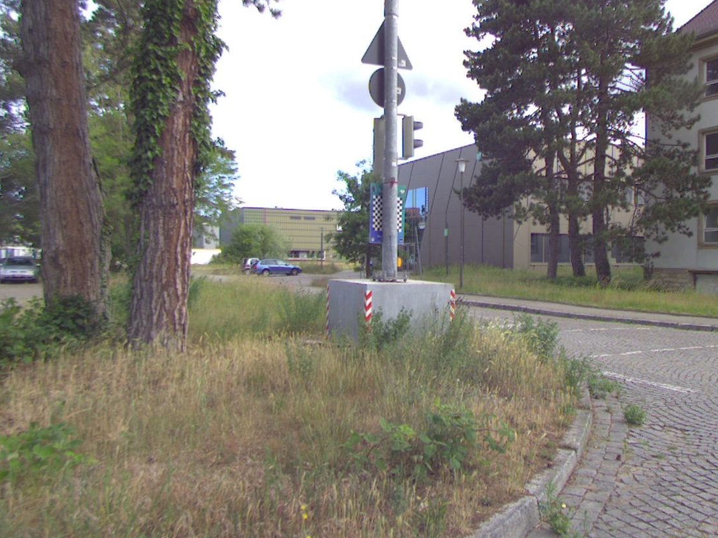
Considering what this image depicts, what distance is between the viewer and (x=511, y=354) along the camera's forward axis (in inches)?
290

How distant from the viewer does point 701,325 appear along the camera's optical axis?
1537cm

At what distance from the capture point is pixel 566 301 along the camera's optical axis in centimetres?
2052

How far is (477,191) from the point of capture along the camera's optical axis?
32391mm

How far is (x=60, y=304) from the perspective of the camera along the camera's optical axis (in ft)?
26.6

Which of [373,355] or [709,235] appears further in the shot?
[709,235]

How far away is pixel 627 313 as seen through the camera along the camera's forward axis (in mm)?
17366

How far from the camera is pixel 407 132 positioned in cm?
954

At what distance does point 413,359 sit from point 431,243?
48.6m

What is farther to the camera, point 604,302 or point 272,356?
point 604,302

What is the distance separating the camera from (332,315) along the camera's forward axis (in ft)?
32.0

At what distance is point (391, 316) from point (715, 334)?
869 cm

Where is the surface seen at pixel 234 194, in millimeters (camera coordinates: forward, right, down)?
(38170, -7121, -4149)

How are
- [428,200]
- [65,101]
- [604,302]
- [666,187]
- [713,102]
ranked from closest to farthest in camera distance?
[65,101]
[604,302]
[713,102]
[666,187]
[428,200]

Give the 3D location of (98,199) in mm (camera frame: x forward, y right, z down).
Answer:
(8388, -3245, -843)

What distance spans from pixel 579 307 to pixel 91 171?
1471 cm

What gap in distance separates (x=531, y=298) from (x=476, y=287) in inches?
165

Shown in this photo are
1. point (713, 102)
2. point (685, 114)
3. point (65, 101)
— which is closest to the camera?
point (65, 101)

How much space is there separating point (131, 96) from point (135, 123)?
0.29 meters

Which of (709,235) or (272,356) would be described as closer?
(272,356)

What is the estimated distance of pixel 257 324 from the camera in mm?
8934

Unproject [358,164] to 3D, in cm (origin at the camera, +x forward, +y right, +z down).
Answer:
(3864, 1, -602)

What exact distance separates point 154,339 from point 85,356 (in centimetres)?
75
